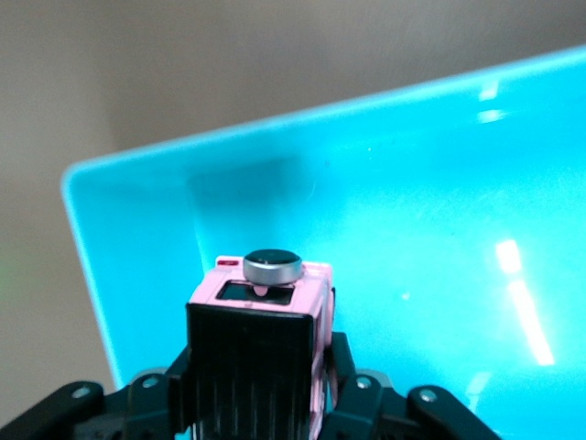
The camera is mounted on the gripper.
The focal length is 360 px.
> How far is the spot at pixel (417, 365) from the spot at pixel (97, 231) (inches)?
Approx. 9.3 in
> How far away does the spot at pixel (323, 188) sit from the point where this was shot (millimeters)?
Approx. 255 mm
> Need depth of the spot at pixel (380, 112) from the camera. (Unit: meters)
Approx. 0.199 m
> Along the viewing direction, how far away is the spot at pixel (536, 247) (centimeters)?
Approx. 22.8 cm
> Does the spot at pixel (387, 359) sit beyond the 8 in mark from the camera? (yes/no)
Yes
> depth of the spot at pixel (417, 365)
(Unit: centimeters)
Approx. 26.2 cm
